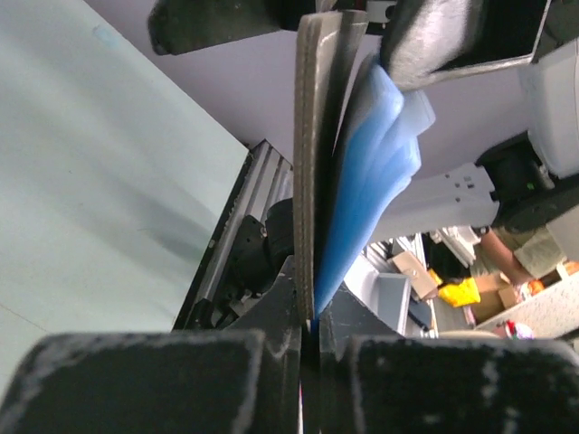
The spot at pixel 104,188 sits 0.445 metres from the camera.
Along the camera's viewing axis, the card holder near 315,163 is 0.078 metres out.
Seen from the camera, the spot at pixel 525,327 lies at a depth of 3.452 metres.
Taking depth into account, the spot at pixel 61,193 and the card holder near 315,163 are 0.403 metres apart.
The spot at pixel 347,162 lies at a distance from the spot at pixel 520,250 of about 1.423 metres.
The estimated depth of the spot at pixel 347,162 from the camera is 0.087 metres.
